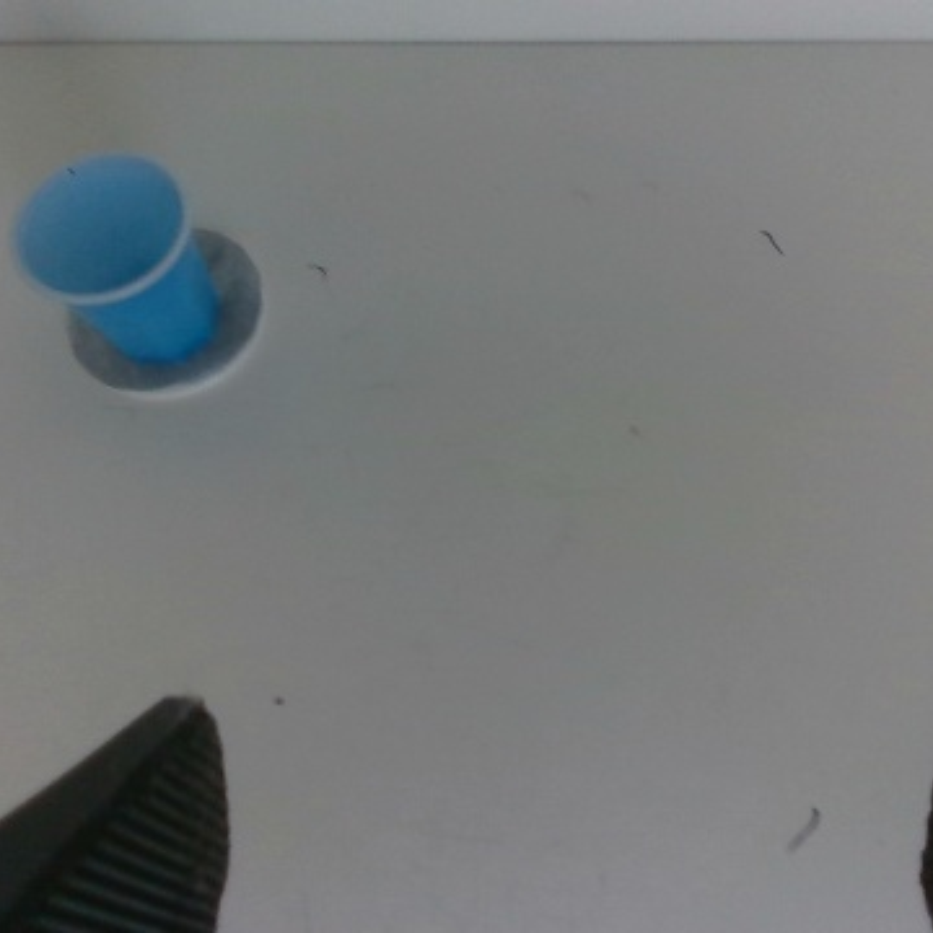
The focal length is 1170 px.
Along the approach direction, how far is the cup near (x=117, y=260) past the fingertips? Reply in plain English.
Around 38 cm to go.
